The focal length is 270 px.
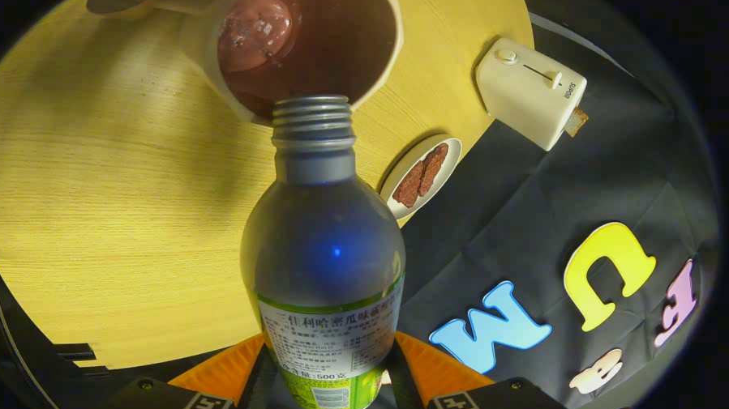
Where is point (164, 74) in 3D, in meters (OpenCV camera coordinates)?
(-0.134, -0.111, 0.124)

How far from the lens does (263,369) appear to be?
0.305 feet

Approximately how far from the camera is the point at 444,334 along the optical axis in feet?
2.270

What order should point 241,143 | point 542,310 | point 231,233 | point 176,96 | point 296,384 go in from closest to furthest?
1. point 296,384
2. point 176,96
3. point 241,143
4. point 231,233
5. point 542,310

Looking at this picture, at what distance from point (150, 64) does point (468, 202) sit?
2.413 feet

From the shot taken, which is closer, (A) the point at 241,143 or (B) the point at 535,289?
(A) the point at 241,143

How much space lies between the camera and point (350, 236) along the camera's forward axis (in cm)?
7.8

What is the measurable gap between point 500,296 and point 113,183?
2.735 feet

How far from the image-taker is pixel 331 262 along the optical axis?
0.074 metres

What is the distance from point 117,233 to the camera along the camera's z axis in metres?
0.165

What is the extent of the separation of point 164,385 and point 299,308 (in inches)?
2.68

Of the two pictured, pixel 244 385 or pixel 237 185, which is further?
pixel 237 185

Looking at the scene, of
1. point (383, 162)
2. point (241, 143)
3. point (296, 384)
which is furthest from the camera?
point (383, 162)

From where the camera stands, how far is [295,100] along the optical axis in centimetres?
7.5

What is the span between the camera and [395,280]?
0.089 metres

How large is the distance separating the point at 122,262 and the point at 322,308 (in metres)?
0.261

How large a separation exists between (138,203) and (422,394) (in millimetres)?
256

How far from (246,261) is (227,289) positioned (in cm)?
32.9

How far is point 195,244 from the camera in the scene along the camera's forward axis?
24.8 cm

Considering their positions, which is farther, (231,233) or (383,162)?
(383,162)

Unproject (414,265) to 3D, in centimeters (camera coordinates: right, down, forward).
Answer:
(15.1, 20.1, 75.2)

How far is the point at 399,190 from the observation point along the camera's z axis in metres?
0.435

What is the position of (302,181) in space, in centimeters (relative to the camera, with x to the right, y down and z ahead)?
(-1.9, -0.8, 8.1)
